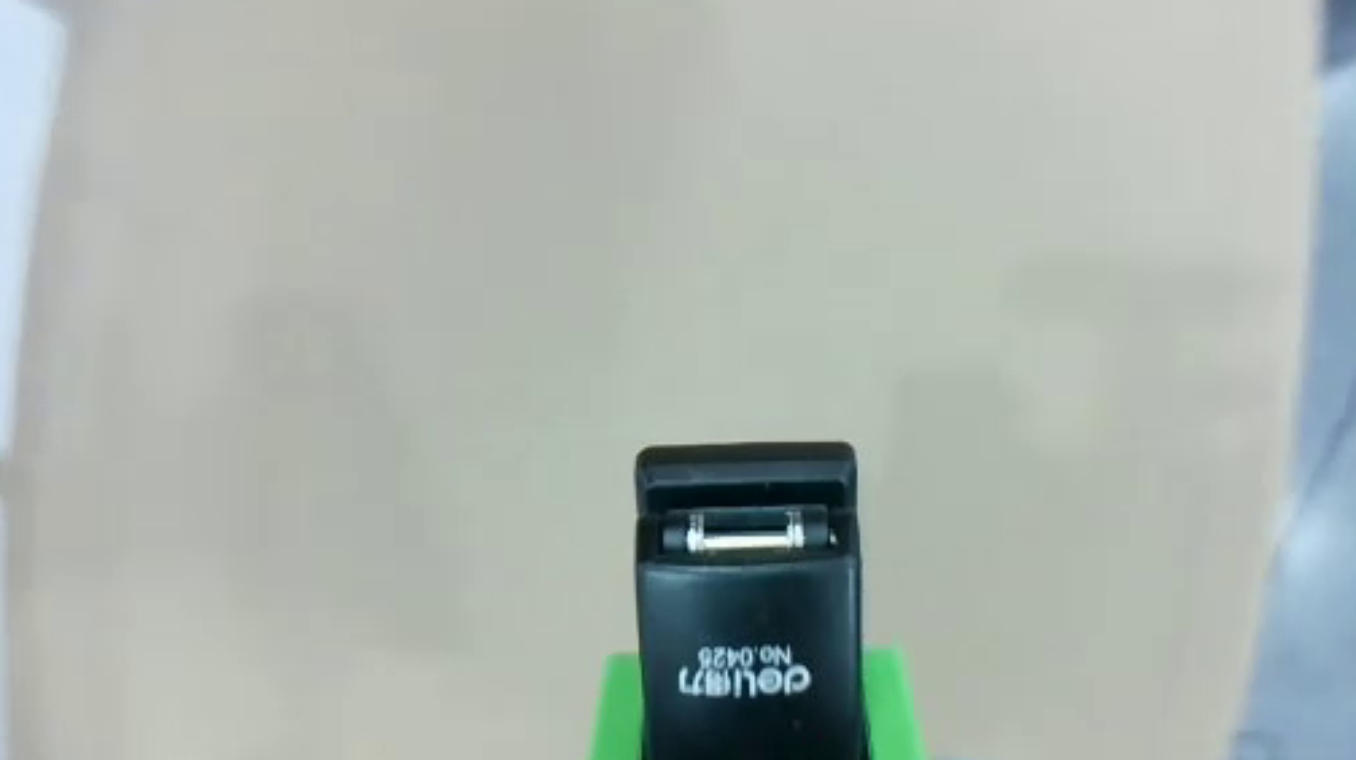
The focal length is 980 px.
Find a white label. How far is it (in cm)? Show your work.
Pixel: (731, 672)
Edges: (680, 671), (810, 671)
Size in the image = 810 - 680 = 130 px
True size ≈ 1.5 cm
Distance from the camera = focal length · true size / size in the image = 980 · 1.5 / 130 = 11.3 cm
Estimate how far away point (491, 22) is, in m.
0.31
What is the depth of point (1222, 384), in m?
0.30
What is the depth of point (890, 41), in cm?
30.4
